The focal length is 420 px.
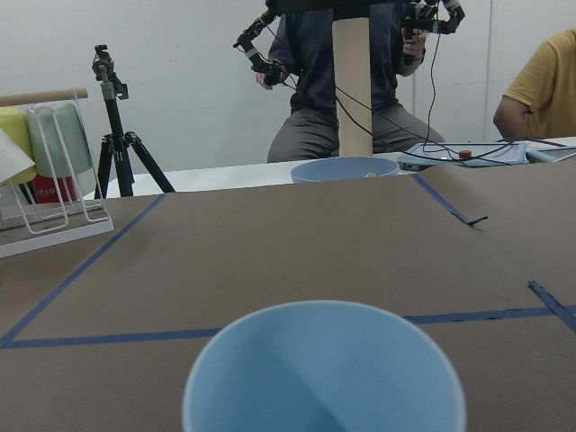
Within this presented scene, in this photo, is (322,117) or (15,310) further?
(322,117)

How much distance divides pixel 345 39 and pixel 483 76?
5.380 ft

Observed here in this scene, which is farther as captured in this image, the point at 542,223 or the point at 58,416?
the point at 542,223

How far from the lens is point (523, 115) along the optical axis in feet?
4.888

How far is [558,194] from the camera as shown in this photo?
50.9cm

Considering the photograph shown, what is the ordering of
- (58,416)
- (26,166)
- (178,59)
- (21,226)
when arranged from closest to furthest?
(58,416) < (26,166) < (21,226) < (178,59)

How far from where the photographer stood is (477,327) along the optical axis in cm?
27.9

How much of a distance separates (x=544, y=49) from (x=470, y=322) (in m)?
1.530

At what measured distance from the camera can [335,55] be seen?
1.193 m

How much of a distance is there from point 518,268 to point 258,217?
0.301 meters

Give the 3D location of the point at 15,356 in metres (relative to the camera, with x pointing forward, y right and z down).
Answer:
(0.296, -0.194, 0.098)

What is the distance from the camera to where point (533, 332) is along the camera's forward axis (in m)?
0.269

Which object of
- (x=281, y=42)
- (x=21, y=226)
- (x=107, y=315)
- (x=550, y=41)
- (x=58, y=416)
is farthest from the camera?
(x=281, y=42)

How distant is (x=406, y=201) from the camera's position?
54.1 centimetres

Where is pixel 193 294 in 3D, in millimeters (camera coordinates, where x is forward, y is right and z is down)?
(359, -82, 65)

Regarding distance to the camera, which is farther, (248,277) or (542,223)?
(542,223)

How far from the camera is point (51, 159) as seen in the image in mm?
525

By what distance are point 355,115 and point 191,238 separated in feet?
2.787

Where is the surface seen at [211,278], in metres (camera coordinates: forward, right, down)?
(0.383, -0.071, 0.055)

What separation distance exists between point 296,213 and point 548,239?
275 millimetres

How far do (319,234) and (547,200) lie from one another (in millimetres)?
278

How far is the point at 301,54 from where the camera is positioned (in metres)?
1.664

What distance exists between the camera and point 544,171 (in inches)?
24.14
